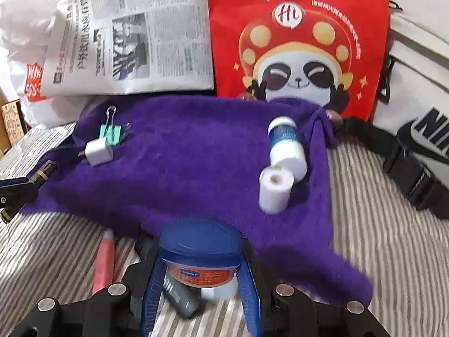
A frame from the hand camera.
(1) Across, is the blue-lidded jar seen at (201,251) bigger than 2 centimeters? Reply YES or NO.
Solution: YES
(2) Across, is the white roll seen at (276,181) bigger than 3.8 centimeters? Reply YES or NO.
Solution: NO
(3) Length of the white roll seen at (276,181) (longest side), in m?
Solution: My estimate is 0.041 meters.
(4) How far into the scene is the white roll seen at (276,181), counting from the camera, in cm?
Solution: Estimated at 19.7 centimeters.
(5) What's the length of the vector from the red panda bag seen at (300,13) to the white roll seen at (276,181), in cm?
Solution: Around 20.3 centimeters, point to point.
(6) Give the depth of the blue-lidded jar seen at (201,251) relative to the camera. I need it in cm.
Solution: 9.3 centimeters.
